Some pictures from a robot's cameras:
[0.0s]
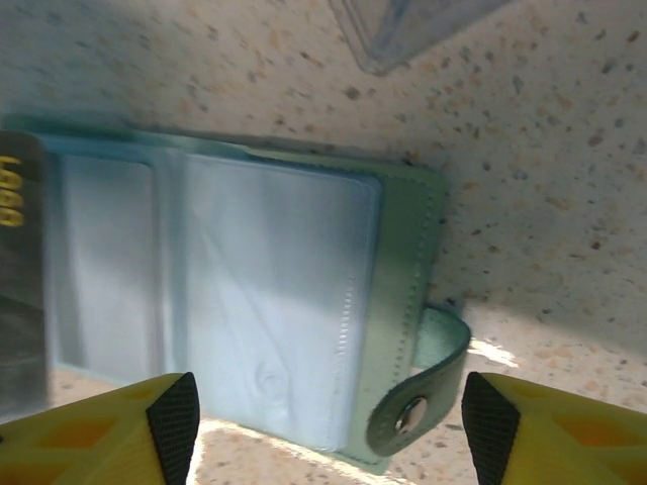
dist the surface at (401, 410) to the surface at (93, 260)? 121 millimetres
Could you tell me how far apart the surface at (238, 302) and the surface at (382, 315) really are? 48 millimetres
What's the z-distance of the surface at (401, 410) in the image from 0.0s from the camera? 89 millimetres
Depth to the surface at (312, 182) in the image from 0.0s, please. 113 millimetres
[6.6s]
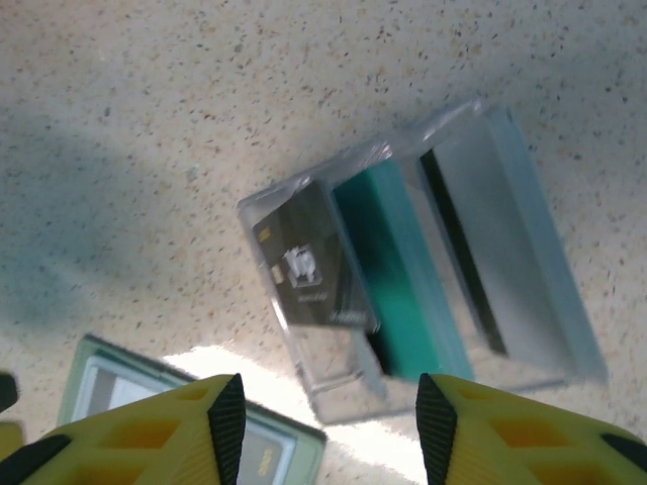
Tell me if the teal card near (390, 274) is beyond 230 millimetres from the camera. no
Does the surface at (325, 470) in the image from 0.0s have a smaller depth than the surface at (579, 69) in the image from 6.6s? yes
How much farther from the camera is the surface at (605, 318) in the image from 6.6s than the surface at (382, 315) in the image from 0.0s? 66 millimetres
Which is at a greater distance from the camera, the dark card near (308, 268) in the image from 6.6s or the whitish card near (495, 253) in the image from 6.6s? the dark card
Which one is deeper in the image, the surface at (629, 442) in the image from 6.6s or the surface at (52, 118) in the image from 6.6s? the surface at (52, 118) in the image from 6.6s
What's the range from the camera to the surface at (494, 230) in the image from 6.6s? 130 millimetres
